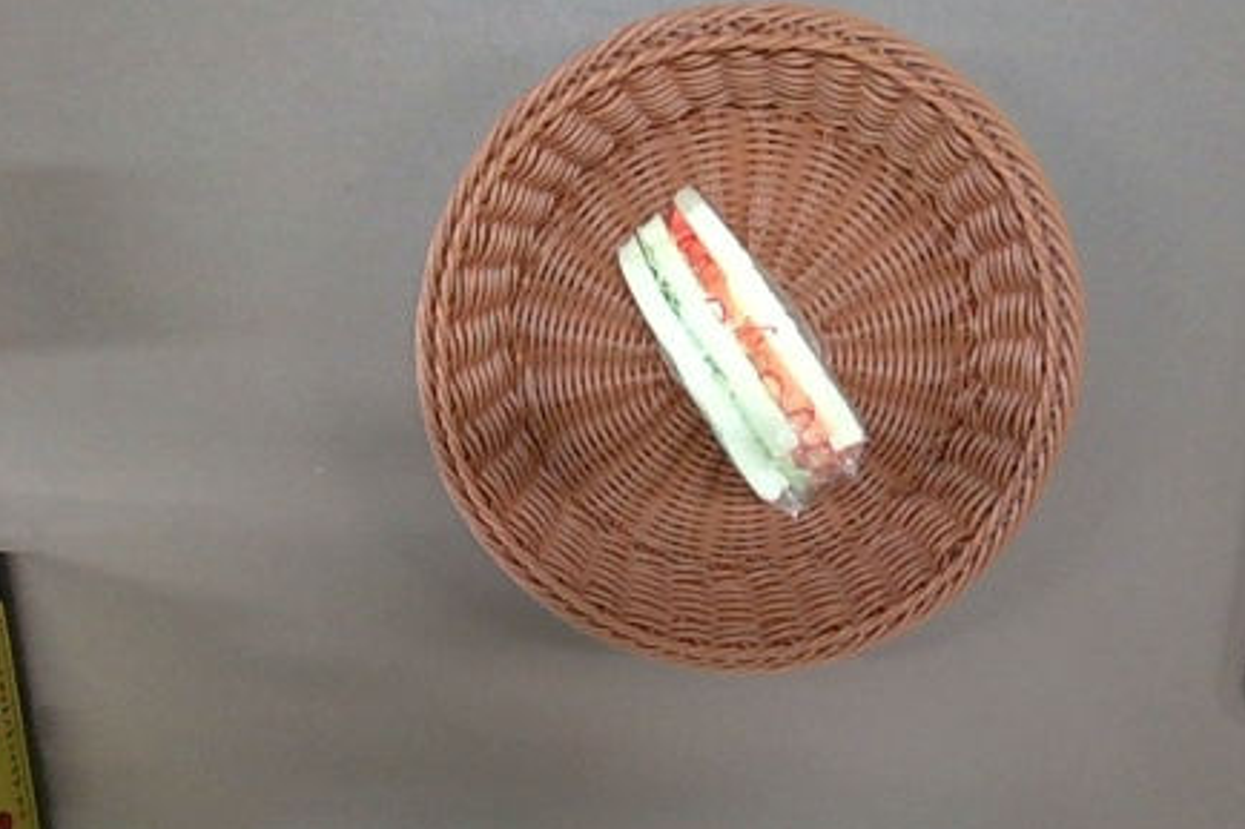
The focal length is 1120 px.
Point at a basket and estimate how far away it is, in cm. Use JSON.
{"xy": [566, 202], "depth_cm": 51.2}
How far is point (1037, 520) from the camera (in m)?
0.568
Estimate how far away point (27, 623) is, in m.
0.599
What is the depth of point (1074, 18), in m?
0.493
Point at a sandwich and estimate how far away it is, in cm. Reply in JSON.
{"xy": [741, 351], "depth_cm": 45.1}
